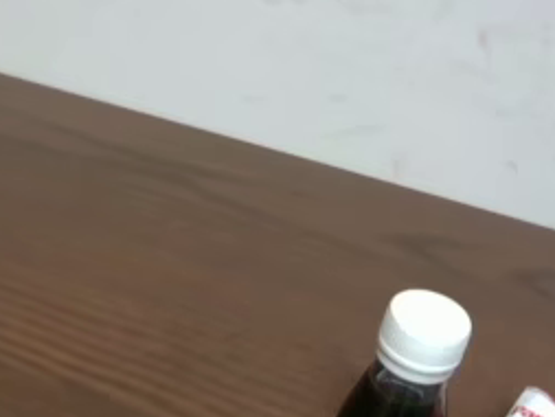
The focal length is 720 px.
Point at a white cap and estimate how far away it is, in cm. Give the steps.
Position in the image: (422, 339)
Endpoints: (408, 380), (437, 295)
Size in pixels = sqrt((437 - 408)^2 + (380 - 295)^2) = 90 px
Real size: about 3.2 cm
Distance from the camera = focal length * real size / size in pixels = 720 * 3.2 / 90 = 25.6 cm
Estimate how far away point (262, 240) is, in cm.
50.0
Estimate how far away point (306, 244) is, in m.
0.50
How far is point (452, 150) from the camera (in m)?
0.58
